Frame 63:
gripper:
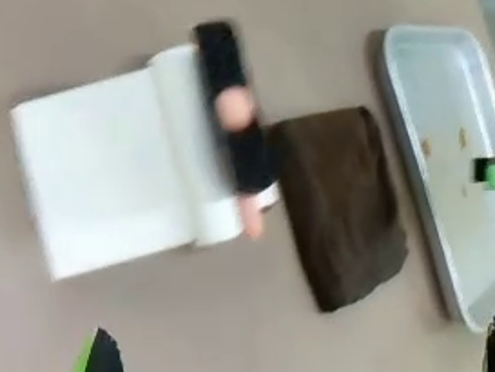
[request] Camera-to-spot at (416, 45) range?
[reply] Its depth is about 79.0 centimetres.
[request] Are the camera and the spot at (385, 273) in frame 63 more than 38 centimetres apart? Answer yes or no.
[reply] yes
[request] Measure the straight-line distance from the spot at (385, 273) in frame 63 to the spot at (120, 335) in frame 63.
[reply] Close to 30.0 centimetres.
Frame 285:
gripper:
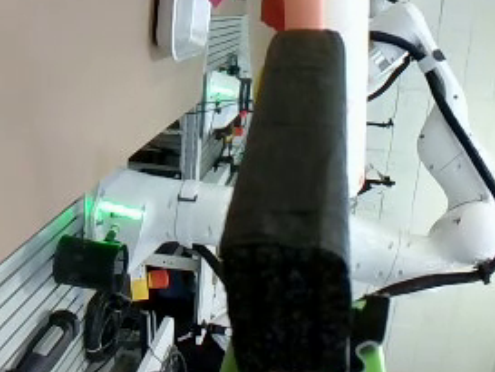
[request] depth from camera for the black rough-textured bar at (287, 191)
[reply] The black rough-textured bar at (287, 191) sits about 9.6 centimetres away.
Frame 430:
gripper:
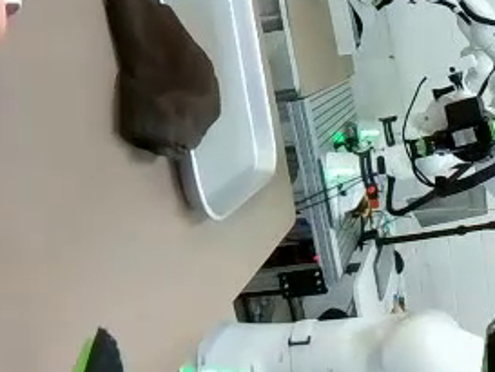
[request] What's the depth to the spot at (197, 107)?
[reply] About 62.6 centimetres from the camera.
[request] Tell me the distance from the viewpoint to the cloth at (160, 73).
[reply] The depth is 60.8 centimetres.
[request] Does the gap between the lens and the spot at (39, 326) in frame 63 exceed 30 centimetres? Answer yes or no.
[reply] yes
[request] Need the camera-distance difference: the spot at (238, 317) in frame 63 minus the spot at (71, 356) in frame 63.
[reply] Roughly 10.5 centimetres.
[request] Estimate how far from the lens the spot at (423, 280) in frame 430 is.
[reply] About 383.5 centimetres.
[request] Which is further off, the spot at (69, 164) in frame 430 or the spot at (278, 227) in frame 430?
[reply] The spot at (278, 227) in frame 430 is farther.
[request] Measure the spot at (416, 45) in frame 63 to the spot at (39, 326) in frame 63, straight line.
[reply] Around 60.0 centimetres.
